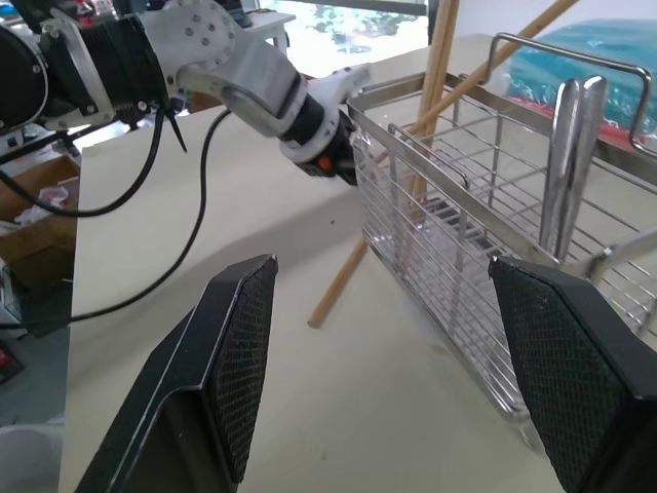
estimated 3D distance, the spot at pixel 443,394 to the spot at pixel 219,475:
228mm.
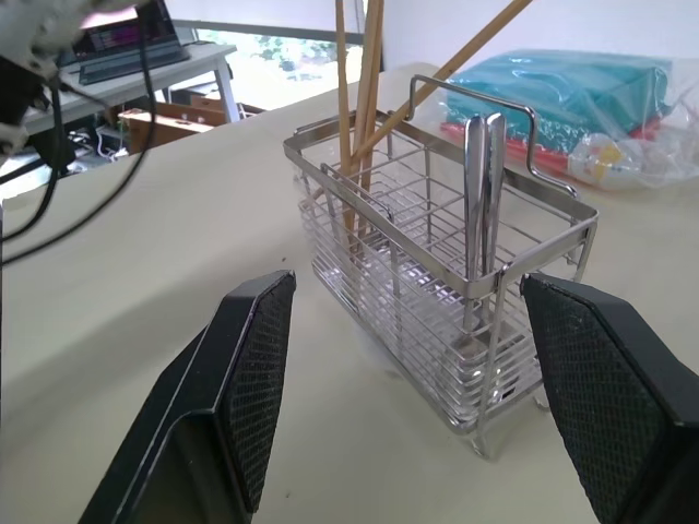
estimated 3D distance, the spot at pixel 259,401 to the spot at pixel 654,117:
601mm.
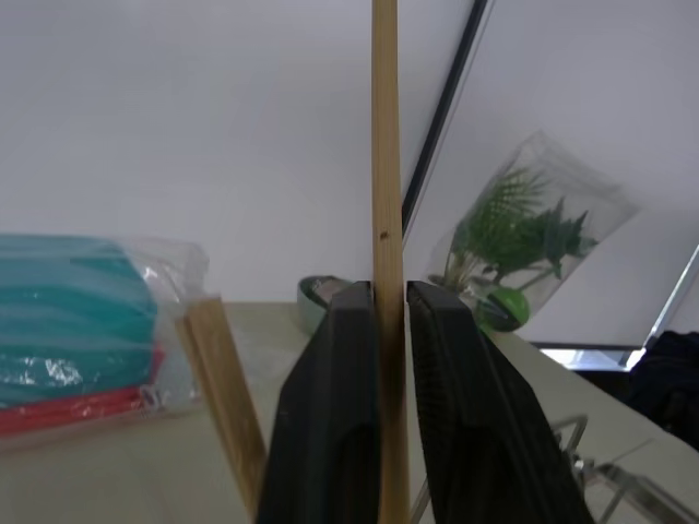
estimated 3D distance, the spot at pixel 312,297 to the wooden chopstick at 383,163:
487mm.
